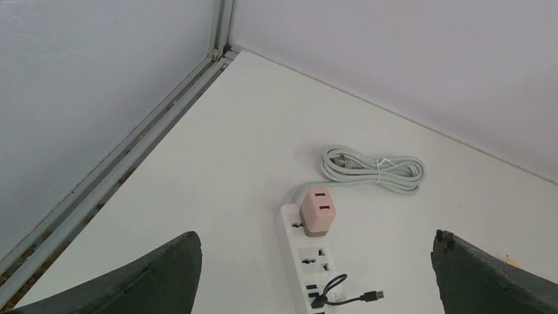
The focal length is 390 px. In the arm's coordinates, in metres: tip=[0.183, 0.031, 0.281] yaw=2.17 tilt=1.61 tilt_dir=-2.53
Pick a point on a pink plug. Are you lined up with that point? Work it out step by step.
Pink plug: pixel (317, 207)
Spot straight below the gripper: below the image
Error right in the image ≈ 0.061 m
Error up in the image ≈ 0.193 m
Image right, in the arm's axes = (cos(yaw), sin(yaw)) = (cos(2.17), sin(2.17)) = (-0.564, 0.826)
Image up, in the arm's axes = (-sin(yaw), cos(yaw)) = (-0.826, -0.564)
Move = error right × image right + error up × image up = 0.061 × (-0.564, 0.826) + 0.193 × (-0.826, -0.564) = (-0.194, -0.058) m
Target = tip + move = (0.183, 0.031) + (-0.194, -0.058) = (-0.011, -0.027) m
Distance to move = √((-0.194)² + (-0.058)²) = 0.202 m
Lined up (within 0.02 m)? 0.202 ≥ 0.02, so no
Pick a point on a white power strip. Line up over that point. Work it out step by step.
White power strip: pixel (311, 269)
Spot straight below the gripper: below the image
Error right in the image ≈ 0.068 m
Error up in the image ≈ 0.142 m
Image right, in the arm's axes = (cos(yaw), sin(yaw)) = (cos(2.17), sin(2.17)) = (-0.564, 0.826)
Image up, in the arm's axes = (-sin(yaw), cos(yaw)) = (-0.826, -0.564)
Move = error right × image right + error up × image up = 0.068 × (-0.564, 0.826) + 0.142 × (-0.826, -0.564) = (-0.156, -0.024) m
Target = tip + move = (0.183, 0.031) + (-0.156, -0.024) = (0.027, 0.007) m
Distance to move = √((-0.156)² + (-0.024)²) = 0.158 m
Lined up already (within 0.02 m)? 0.158 ≥ 0.02, so no
